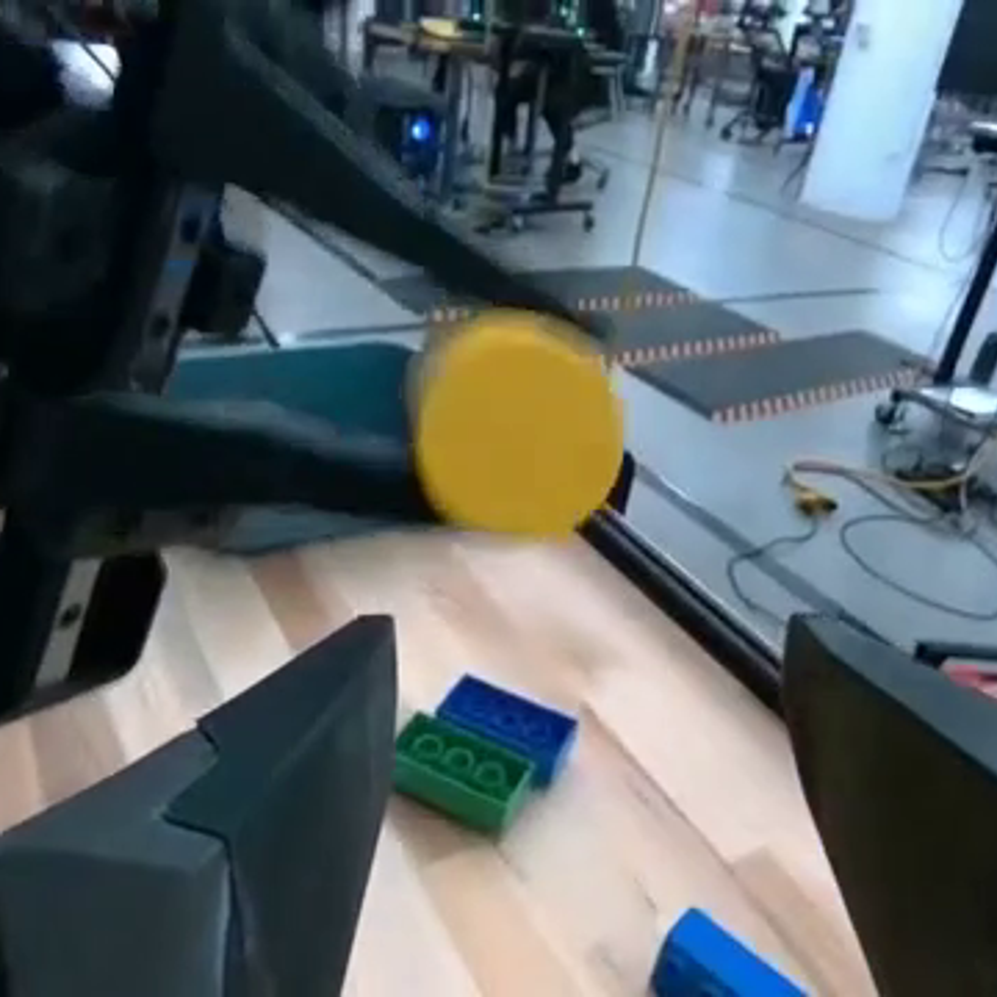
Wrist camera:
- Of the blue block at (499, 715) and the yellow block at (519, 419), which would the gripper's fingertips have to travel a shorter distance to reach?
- the yellow block
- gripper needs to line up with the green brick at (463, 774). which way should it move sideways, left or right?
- left
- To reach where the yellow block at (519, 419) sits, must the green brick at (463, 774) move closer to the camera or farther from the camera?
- closer
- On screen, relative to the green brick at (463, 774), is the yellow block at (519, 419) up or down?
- up
